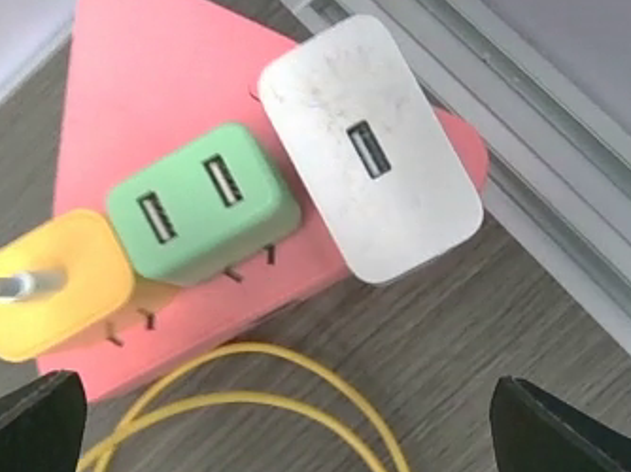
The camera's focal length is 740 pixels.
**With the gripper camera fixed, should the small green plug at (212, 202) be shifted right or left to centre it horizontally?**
right

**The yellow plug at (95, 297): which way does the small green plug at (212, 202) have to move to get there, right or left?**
left

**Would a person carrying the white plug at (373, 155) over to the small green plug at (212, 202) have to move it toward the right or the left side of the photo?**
left

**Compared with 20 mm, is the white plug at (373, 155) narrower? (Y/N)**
N

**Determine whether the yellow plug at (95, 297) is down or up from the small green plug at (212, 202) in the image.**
down

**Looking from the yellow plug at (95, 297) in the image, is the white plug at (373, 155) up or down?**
up

